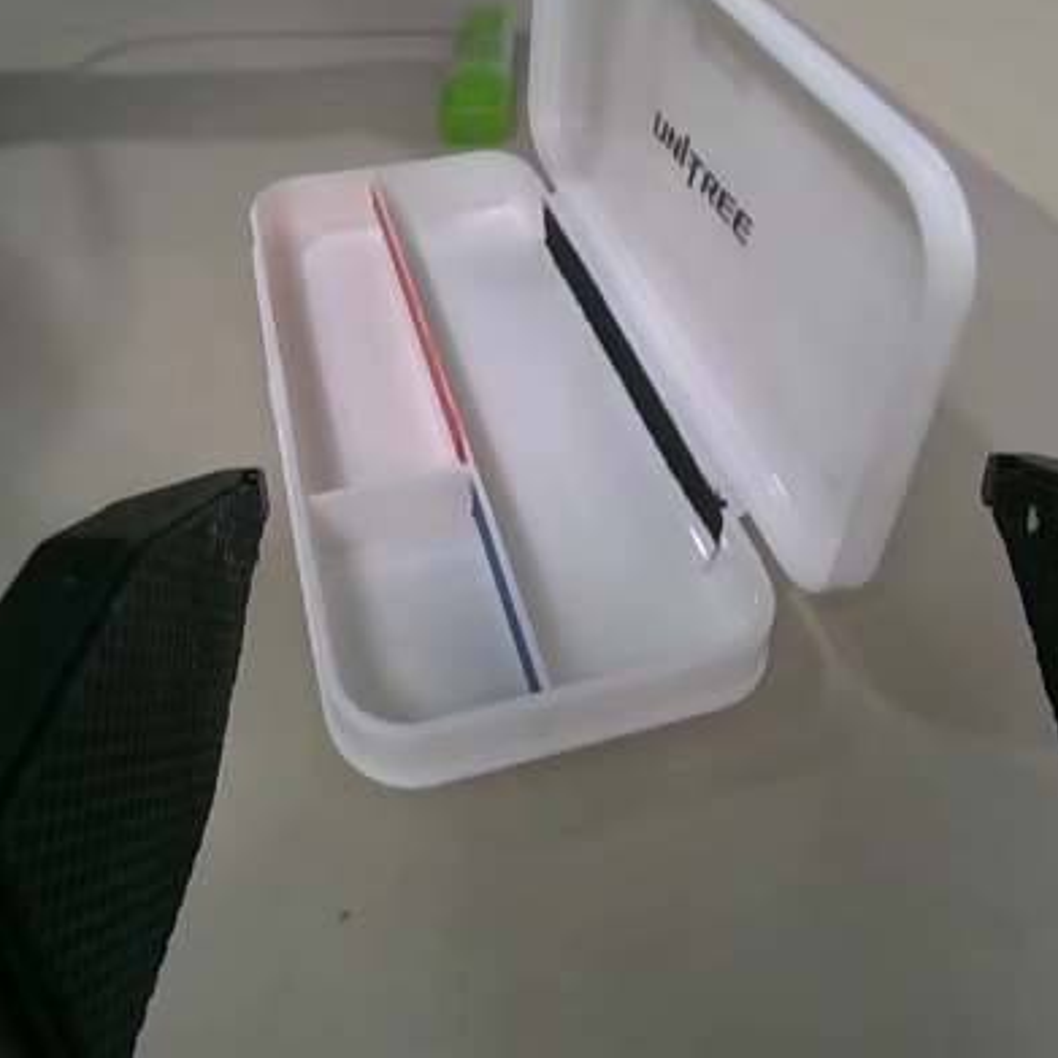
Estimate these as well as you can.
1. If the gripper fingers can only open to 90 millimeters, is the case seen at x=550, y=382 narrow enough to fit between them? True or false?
False.
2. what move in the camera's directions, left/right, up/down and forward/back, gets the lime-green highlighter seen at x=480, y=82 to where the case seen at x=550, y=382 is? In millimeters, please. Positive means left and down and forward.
-24, 106, -97
